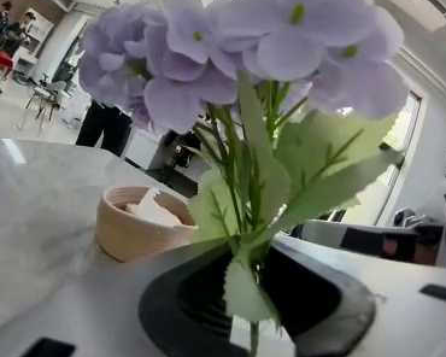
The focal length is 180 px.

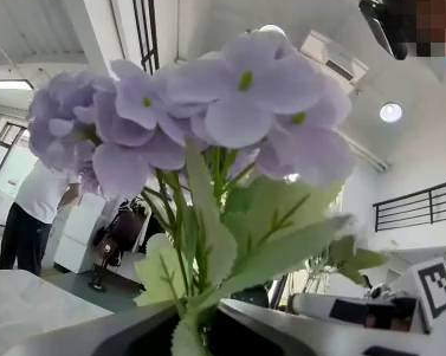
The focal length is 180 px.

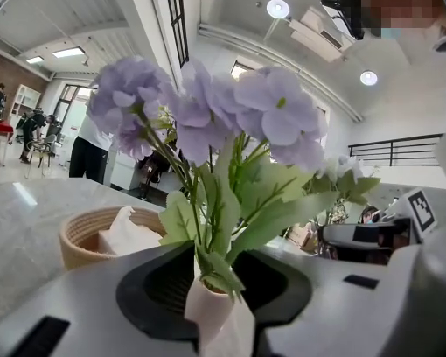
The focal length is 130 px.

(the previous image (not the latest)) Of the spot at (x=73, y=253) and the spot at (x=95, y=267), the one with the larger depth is the spot at (x=95, y=267).
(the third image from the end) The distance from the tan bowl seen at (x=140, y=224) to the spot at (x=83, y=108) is 560 centimetres.
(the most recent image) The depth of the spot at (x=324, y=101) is 383 centimetres.
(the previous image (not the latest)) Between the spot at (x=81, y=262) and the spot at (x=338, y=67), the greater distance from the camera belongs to the spot at (x=338, y=67).
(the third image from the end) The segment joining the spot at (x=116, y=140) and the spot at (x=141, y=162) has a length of 187 centimetres.
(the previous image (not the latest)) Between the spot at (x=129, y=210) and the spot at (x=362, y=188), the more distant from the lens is the spot at (x=362, y=188).
